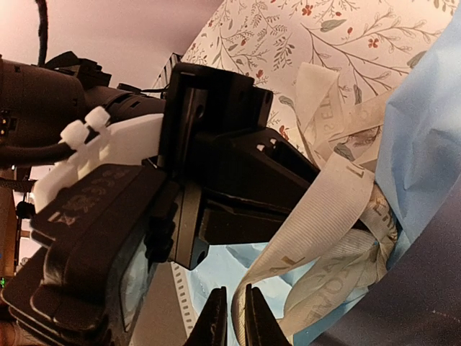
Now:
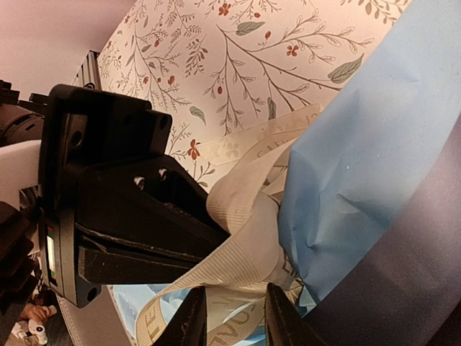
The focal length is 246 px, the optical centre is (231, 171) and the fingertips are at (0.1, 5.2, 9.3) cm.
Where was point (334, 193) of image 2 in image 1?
[427, 130]
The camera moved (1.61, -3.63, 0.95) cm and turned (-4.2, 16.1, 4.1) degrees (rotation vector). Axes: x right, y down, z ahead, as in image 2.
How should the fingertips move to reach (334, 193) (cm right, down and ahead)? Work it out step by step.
In image 1: (427, 130)
Lens distortion: too large to triangulate
Estimated depth ≈ 9.0 cm
Right of the camera ≈ 4.0 cm
Down from the camera ≈ 0.8 cm
Offset = (right, down, depth) − fingertips = (4.0, 0.8, 9.0) − (0.1, 5.2, 9.3) = (3.9, -4.4, -0.3) cm
Is that point where the fingertips would close? no
